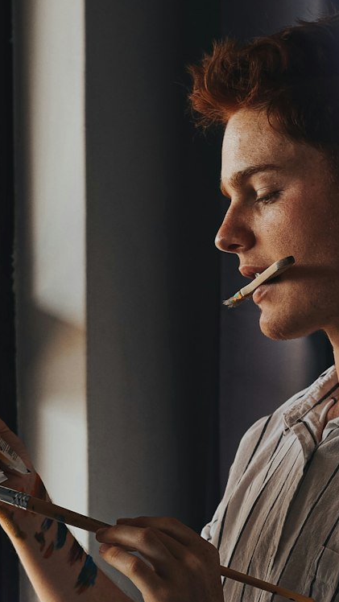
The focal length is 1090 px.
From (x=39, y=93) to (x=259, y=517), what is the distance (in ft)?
2.72

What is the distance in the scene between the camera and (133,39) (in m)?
1.69

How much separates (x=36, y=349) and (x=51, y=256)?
0.46 feet

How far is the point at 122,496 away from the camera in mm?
1619

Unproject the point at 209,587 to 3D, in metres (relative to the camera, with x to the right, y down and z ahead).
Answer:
(0.03, 0.22, 0.82)

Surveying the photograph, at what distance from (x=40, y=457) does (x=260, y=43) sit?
799mm

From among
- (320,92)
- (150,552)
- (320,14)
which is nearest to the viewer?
(150,552)

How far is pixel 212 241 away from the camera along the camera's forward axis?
1.73 meters

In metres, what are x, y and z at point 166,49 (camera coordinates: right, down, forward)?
(0.00, -0.38, 1.74)

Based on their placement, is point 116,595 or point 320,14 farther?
point 320,14

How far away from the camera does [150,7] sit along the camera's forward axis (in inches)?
67.7

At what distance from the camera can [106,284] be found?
162cm

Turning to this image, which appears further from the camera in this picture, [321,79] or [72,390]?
[72,390]

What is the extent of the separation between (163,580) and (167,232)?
0.96 m

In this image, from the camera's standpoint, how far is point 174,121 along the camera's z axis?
1.74 metres

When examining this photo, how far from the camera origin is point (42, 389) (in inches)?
64.3

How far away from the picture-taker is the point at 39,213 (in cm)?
164

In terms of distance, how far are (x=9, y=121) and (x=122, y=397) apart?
1.44 ft

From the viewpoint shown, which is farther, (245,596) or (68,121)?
(68,121)

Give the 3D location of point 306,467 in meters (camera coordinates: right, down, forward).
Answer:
(0.13, 0.16, 1.03)

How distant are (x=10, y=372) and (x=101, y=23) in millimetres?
520

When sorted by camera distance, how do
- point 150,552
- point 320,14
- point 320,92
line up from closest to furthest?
point 150,552
point 320,92
point 320,14

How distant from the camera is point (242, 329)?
1.64 m
